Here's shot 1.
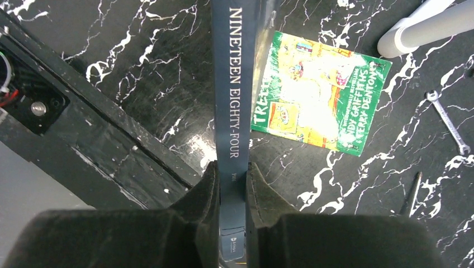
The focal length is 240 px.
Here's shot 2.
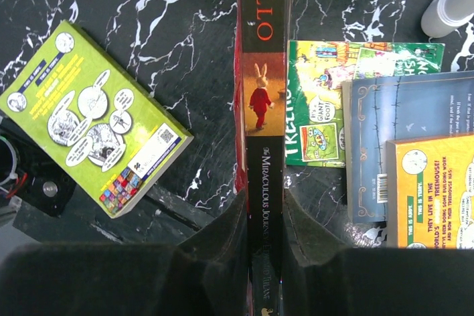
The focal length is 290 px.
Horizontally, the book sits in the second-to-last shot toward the right.
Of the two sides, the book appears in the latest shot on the left.
